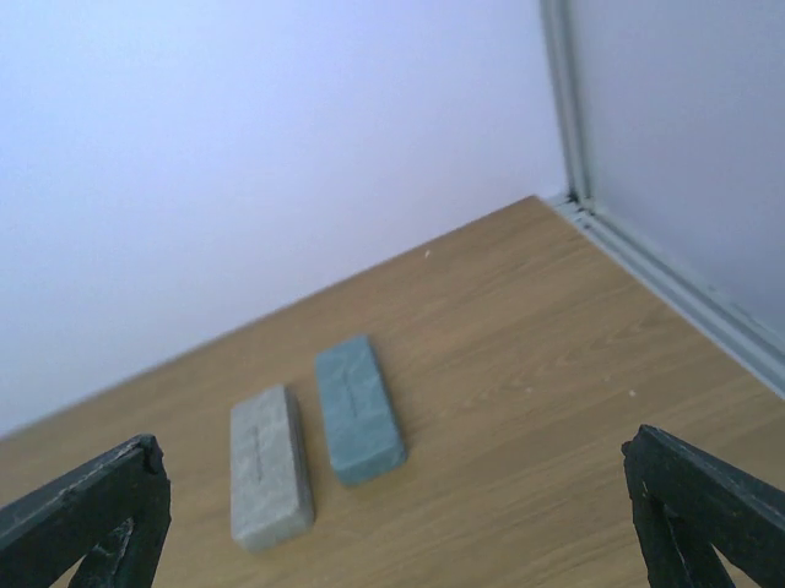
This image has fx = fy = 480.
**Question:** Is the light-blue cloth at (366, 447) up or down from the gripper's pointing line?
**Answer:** down

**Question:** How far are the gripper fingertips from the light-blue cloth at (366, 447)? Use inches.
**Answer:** 13.3 in

